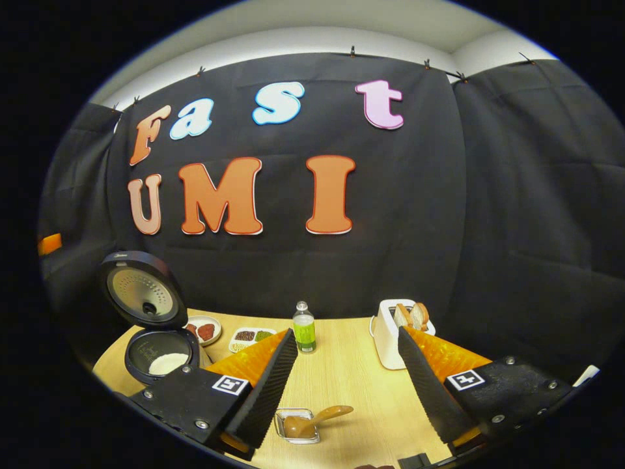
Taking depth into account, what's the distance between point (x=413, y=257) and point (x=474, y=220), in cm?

31.2

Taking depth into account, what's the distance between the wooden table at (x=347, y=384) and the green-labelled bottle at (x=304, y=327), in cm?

22.3

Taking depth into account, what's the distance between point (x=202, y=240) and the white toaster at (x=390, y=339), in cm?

77.5

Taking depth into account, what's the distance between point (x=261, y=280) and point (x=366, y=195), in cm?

54.6

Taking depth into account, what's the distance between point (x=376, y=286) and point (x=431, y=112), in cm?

88.7

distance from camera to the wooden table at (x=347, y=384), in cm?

39.7

